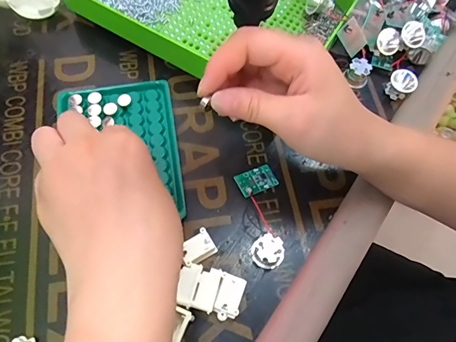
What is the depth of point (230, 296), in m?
0.25
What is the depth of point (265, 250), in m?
0.26
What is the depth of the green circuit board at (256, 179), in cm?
29.5
